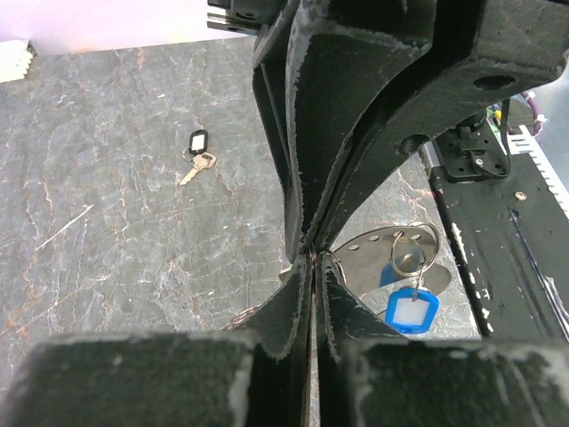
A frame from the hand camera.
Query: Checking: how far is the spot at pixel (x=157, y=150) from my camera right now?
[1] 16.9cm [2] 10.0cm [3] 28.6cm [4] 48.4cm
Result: 4
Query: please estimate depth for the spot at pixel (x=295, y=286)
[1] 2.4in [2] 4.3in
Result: 2
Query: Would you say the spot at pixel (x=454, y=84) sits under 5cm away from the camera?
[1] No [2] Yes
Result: 1
